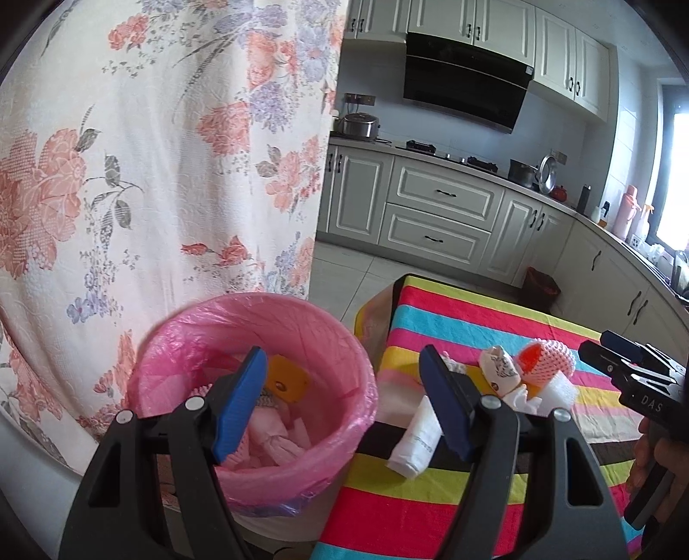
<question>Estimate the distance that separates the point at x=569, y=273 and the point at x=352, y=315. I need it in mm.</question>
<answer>1452 mm</answer>
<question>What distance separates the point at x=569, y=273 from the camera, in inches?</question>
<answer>49.8 in</answer>
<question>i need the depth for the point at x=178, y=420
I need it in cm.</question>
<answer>6.3 cm</answer>
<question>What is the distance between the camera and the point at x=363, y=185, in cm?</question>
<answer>168.6 cm</answer>
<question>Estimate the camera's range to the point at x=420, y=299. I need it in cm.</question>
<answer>49.3 cm</answer>
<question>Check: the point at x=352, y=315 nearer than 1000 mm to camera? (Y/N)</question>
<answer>N</answer>
